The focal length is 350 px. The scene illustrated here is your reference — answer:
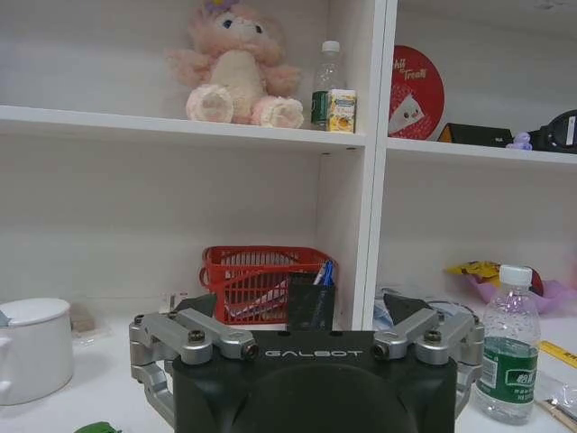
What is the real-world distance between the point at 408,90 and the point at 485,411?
23.78 inches

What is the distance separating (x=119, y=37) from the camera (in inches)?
27.03

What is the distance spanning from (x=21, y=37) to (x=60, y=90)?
0.360ft

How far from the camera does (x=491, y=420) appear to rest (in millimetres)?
406

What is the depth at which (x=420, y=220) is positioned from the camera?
34.57 inches

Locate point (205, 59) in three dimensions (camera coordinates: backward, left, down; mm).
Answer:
(-634, 142, -288)

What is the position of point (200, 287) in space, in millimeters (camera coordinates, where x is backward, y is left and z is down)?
(-777, 184, 150)

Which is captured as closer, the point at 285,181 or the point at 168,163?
the point at 168,163

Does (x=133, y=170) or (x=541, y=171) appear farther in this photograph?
(x=541, y=171)

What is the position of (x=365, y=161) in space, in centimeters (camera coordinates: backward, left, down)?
(-57.5, -13.3, -9.5)

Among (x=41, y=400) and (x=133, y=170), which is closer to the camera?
(x=41, y=400)

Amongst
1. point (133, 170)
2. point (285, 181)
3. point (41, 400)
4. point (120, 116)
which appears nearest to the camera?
point (41, 400)

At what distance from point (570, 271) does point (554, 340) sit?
478 millimetres

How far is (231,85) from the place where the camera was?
0.618 metres

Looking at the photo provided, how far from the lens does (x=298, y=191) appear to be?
31.57 inches

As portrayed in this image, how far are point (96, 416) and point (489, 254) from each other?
36.91 inches

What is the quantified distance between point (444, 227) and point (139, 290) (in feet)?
2.432

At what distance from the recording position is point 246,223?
2.574 feet

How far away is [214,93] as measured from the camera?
1.744 feet

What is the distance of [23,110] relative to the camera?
1.525 ft

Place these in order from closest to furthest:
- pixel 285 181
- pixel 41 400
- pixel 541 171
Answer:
pixel 41 400
pixel 285 181
pixel 541 171

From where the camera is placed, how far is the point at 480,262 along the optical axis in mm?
854

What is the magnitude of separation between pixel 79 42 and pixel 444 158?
2.426 ft
